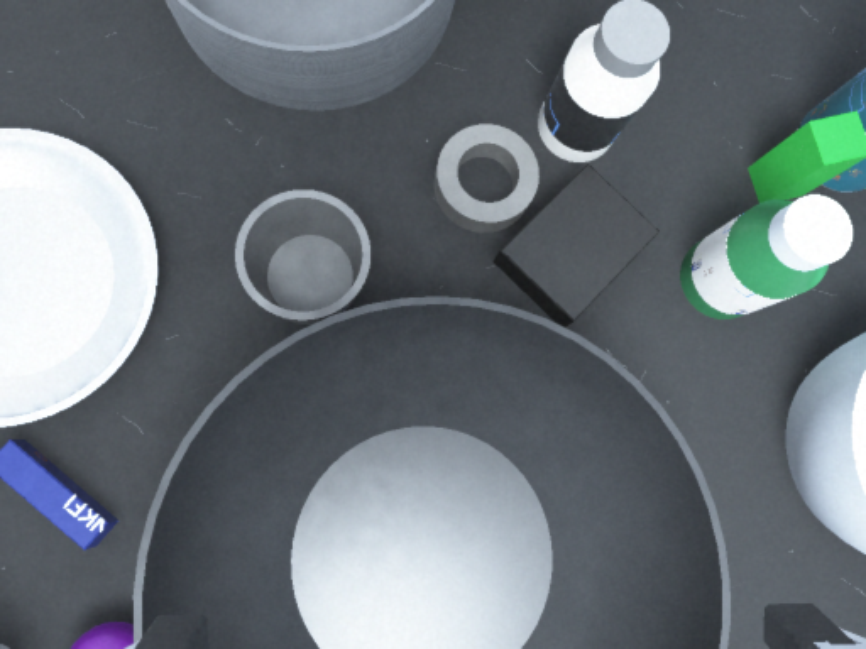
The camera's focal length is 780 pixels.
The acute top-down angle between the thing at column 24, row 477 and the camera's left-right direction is 39°.
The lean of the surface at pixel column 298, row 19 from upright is 90°.
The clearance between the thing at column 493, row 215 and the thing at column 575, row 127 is 1.6 centimetres.
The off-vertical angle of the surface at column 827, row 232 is 90°.
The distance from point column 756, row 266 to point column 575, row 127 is 10.9 centimetres.
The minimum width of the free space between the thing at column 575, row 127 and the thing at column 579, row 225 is 0.9 centimetres.
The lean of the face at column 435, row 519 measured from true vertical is 90°.
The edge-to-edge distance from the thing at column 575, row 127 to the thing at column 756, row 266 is 6.9 centimetres.
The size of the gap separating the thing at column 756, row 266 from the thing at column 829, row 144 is 2.5 centimetres.
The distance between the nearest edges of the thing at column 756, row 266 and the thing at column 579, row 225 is 2.3 centimetres.
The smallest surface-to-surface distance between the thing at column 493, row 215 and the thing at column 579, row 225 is 0.6 centimetres.
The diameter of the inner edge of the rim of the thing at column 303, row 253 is 5.3 centimetres.
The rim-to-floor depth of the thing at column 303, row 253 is 4.4 centimetres.
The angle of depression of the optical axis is 79°.
